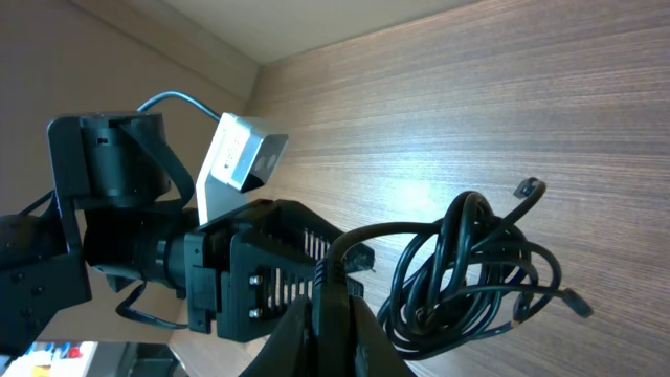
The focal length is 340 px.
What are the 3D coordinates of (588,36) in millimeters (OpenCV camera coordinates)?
(291, -171, 379)

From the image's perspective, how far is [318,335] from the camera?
0.077 m

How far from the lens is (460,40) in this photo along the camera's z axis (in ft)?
1.649

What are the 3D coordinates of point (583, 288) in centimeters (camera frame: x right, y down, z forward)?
(23.9, 9.6, 31.8)

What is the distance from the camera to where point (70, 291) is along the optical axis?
21.7cm

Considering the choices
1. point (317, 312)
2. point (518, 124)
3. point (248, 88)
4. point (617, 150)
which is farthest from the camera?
point (248, 88)

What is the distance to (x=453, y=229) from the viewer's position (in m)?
0.161

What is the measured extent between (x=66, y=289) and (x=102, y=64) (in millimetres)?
673

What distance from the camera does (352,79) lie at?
65.5cm

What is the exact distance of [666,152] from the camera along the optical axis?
30.6 cm

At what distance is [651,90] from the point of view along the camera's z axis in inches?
12.86

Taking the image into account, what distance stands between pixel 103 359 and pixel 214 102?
171.0 centimetres

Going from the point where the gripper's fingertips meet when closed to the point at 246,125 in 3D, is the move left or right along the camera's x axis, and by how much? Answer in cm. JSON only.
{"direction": "left", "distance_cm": 5.0}

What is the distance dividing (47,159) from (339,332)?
0.824 metres

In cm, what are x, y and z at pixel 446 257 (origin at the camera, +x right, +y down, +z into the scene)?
(5.4, 3.3, 15.9)

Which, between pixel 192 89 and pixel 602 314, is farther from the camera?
pixel 192 89

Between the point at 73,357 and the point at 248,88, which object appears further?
the point at 73,357

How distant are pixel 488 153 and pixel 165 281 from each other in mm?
379

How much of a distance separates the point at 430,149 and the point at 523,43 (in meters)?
0.176

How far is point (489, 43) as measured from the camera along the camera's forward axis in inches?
18.39

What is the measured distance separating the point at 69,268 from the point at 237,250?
0.391ft

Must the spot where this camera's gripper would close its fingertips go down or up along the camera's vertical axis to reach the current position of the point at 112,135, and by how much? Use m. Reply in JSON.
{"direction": "up", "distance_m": 0.069}

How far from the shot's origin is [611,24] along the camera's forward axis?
36.6cm

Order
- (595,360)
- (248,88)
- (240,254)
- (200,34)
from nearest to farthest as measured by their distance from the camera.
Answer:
(240,254)
(595,360)
(200,34)
(248,88)

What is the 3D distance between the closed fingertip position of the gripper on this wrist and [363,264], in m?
0.154

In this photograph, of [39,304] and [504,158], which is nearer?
[39,304]

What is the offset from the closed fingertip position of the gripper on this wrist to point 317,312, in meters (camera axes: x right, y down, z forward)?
(-0.003, -0.004, -0.012)
